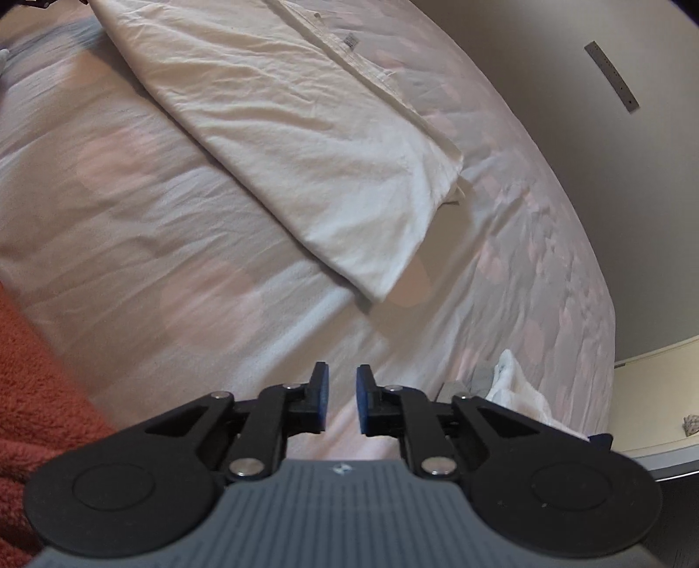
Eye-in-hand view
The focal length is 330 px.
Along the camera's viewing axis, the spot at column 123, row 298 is 18.3 centimeters out.
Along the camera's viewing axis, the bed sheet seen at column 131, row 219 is 19.8 centimeters out.
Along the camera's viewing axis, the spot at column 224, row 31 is 29.8 centimeters out.
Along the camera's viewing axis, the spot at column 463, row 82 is 71.0 centimeters out.
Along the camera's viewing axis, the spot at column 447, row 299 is 35.9 centimeters out.
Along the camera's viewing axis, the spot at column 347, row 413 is 25.0 centimeters out.
